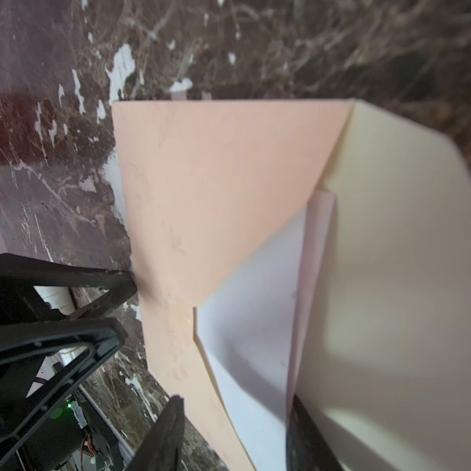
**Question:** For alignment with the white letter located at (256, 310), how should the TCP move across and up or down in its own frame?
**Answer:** right 1.0 cm / up 2.6 cm

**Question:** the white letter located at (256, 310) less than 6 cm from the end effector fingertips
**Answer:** yes

